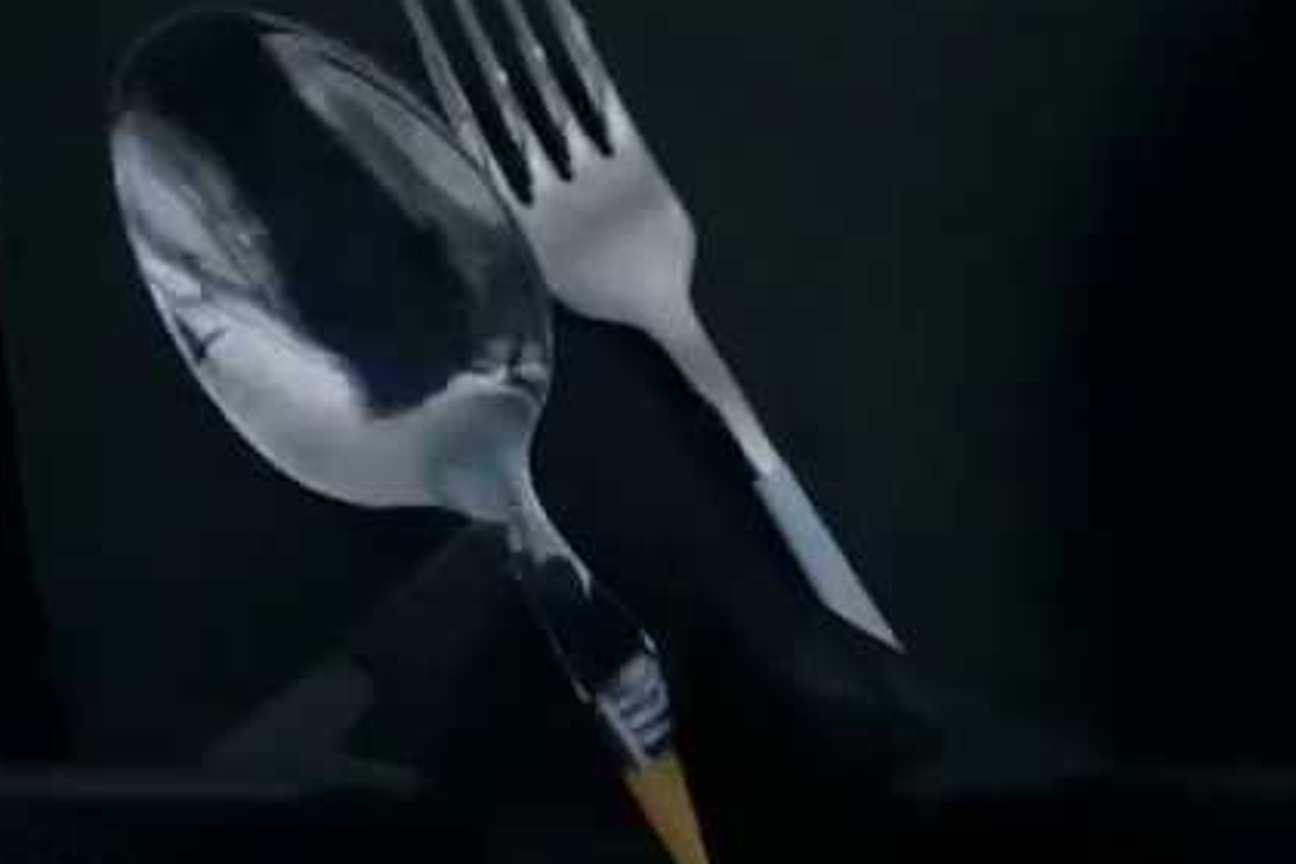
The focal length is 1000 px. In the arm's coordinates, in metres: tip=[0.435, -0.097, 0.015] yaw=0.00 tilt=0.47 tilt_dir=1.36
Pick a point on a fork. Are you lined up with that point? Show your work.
Fork: pixel (560, 134)
Spot straight below the gripper: (590, 576)
Offset right in the image: about -0.003 m
Offset up in the image: about 0.053 m
Image right, in the arm's axes = (cos(yaw), sin(yaw)) = (cos(0.00), sin(0.00)) = (1.000, 0.000)
Image up, in the arm's axes = (-sin(yaw), cos(yaw)) = (0.000, 1.000)
Move = offset right * image right + offset up * image up = -0.003 * (1.000, 0.000) + 0.053 * (0.000, 1.000) = (-0.003, 0.053) m
New position = tip + move = (0.435, -0.097) + (-0.003, 0.053) = (0.432, -0.044) m
Distance to move = sqrt((-0.003)^2 + 0.053^2) = 0.053 m
Lined up (within 0.02 m)? 0.053 >= 0.02, so no
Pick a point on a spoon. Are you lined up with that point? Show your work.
Spoon: pixel (328, 257)
Spot straight below the gripper: (590, 576)
Offset right in the image: about -0.030 m
Offset up in the image: about 0.035 m
Image right, in the arm's axes = (cos(yaw), sin(yaw)) = (cos(0.00), sin(0.00)) = (1.000, 0.000)
Image up, in the arm's axes = (-sin(yaw), cos(yaw)) = (0.000, 1.000)
Move = offset right * image right + offset up * image up = -0.030 * (1.000, 0.000) + 0.035 * (0.000, 1.000) = (-0.030, 0.035) m
New position = tip + move = (0.435, -0.097) + (-0.030, 0.035) = (0.405, -0.062) m
Distance to move = sqrt((-0.030)^2 + 0.035^2) = 0.046 m
Lined up (within 0.02 m)? 0.046 >= 0.02, so no
